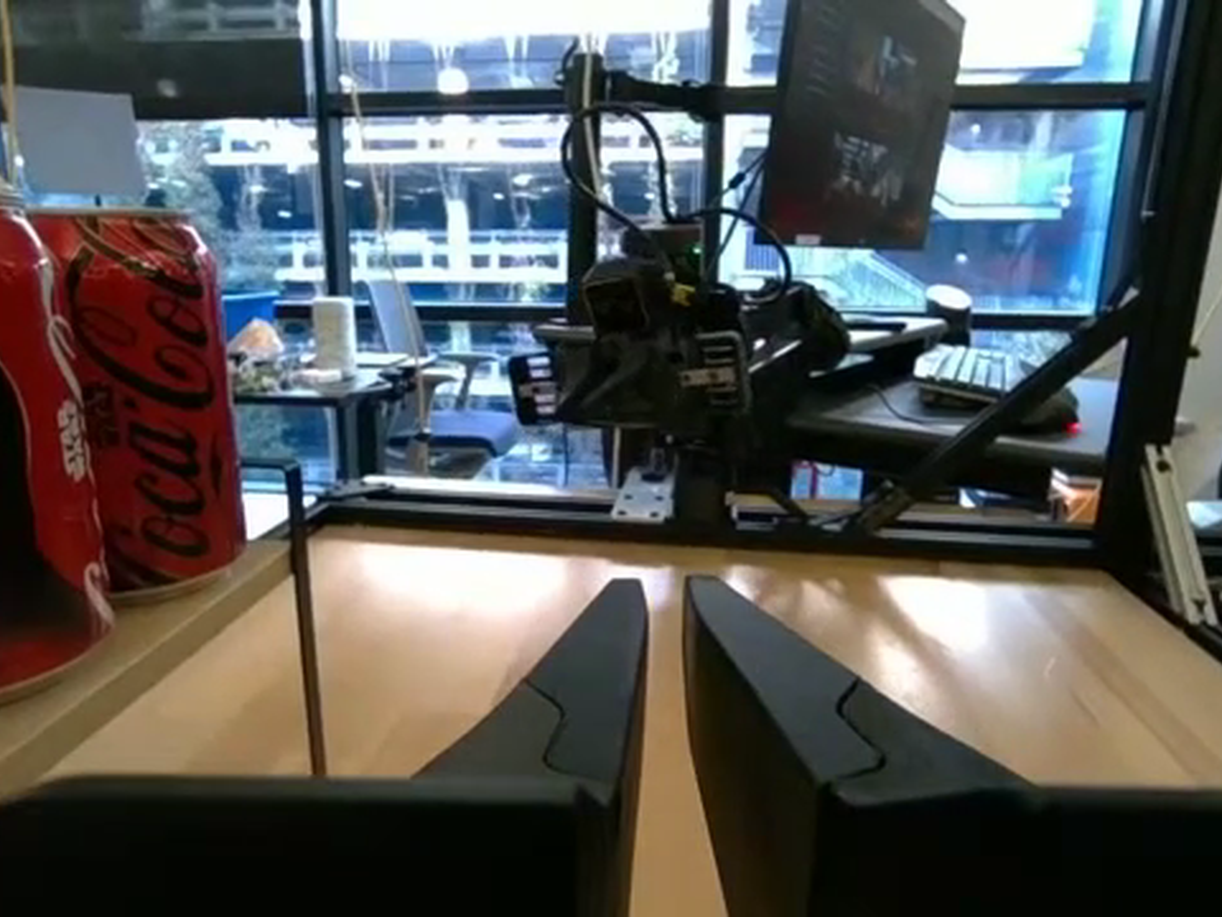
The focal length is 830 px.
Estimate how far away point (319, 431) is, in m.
2.819
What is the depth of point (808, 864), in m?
0.060
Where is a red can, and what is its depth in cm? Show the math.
Position in the image: (141, 301)
Endpoints: (116, 211), (198, 581)
Apparent size = √((198 − 116)² + (581 − 211)²) = 379 px
True size ≈ 11.6 cm
Depth = focal length × true size ÷ apparent size = 830 × 11.6 ÷ 379 = 25.4 cm
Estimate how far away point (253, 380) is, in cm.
217.9
